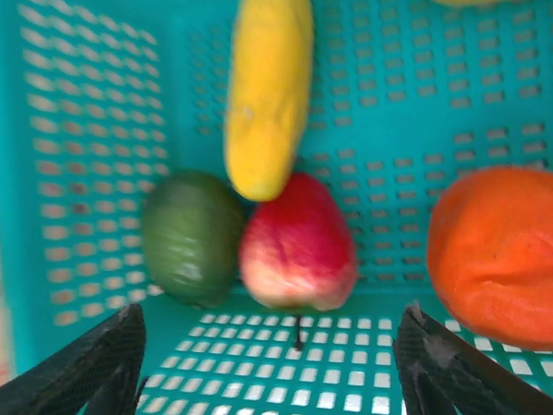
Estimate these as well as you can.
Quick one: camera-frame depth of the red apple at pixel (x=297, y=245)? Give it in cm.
About 17.6 cm

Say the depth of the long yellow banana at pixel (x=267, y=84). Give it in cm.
About 17.6 cm

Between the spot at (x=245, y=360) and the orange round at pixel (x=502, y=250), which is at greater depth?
The spot at (x=245, y=360)

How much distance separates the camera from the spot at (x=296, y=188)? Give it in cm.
About 19.5 cm

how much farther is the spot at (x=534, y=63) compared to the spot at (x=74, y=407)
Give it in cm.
About 11.5 cm

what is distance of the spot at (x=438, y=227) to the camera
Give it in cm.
About 15.4 cm

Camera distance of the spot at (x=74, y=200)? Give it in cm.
About 18.4 cm

